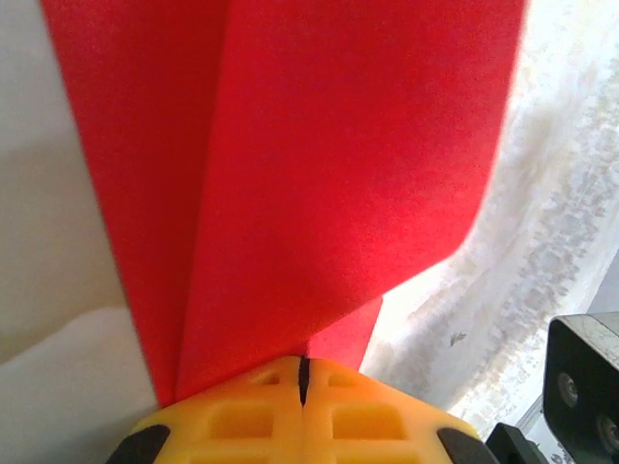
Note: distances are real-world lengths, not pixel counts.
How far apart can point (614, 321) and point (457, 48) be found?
0.096 m

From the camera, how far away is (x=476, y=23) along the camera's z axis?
0.090 metres

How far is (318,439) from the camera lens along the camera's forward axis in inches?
2.42

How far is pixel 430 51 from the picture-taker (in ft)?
0.268

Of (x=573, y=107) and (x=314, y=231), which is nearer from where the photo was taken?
(x=314, y=231)

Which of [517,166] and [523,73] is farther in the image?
[517,166]

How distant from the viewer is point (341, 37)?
65mm

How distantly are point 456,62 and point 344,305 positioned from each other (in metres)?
0.057

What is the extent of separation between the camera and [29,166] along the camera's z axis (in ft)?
0.141

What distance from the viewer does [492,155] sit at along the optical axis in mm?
125

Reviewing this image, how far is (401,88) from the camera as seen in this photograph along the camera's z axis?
80 mm

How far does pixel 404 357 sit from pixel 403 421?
0.078 m

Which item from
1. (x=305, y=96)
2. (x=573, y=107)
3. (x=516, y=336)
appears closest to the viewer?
(x=305, y=96)

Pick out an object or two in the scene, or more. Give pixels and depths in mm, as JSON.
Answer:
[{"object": "folded red layers", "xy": [286, 154], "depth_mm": 67}]

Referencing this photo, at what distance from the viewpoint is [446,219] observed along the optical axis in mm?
119

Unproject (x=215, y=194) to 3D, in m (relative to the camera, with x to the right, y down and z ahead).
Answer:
(-0.013, -0.005, 0.060)

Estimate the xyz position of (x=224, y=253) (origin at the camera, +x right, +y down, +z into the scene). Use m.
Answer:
(-0.013, 0.003, 0.066)

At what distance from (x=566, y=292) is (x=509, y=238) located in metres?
0.220
